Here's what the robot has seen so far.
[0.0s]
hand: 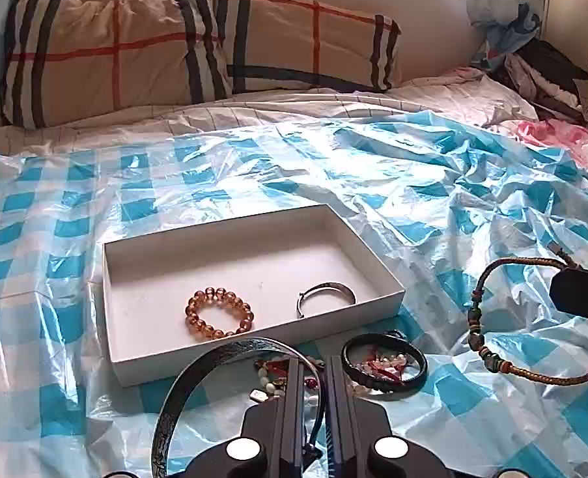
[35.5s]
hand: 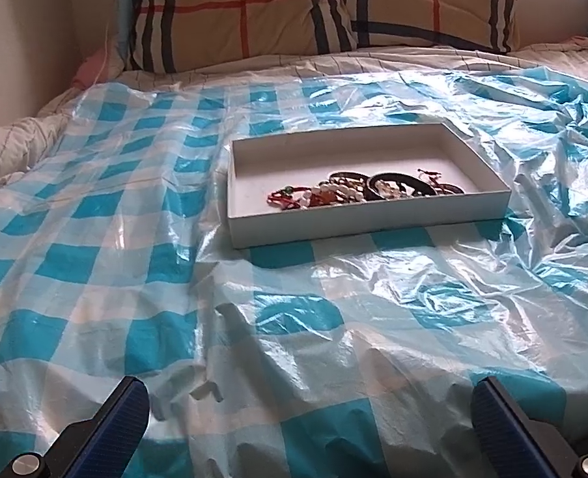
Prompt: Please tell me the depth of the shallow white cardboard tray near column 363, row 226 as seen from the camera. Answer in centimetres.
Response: 38.0 centimeters

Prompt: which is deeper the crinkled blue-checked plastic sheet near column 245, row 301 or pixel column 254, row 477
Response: the crinkled blue-checked plastic sheet near column 245, row 301

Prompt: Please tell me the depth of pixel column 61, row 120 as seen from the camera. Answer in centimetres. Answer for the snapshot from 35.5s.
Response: 75.7 centimeters

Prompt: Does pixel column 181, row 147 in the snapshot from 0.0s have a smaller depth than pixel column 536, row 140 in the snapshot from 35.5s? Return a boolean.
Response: false

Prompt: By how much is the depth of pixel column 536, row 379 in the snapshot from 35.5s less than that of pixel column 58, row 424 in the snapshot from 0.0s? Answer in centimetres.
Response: 8.3 centimeters

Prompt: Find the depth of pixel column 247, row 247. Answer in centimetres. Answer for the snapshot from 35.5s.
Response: 37.7 centimeters

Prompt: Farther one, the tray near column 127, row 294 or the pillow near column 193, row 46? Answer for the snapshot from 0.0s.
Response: the pillow

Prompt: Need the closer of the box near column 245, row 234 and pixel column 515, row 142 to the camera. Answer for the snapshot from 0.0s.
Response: the box near column 245, row 234

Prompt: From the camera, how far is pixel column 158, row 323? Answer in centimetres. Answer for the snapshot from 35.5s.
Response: 28.5 centimeters

